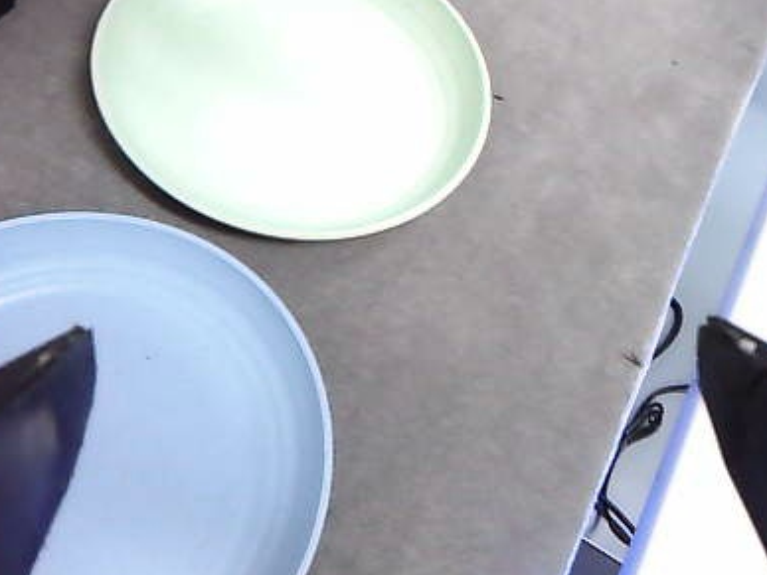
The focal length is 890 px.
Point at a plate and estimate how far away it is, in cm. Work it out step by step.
Position in the image: (293, 85)
Opposite edges: (95, 34), (484, 131)
Span in the image = sqrt((484 - 95)**2 + (131 - 34)**2) = 401 px
Real span ~ 20.2 cm
Distance = focal length * real span / span in the image = 890 * 20.2 / 401 = 44.8 cm
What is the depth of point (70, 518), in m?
0.336
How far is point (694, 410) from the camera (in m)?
0.427
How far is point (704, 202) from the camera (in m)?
0.490
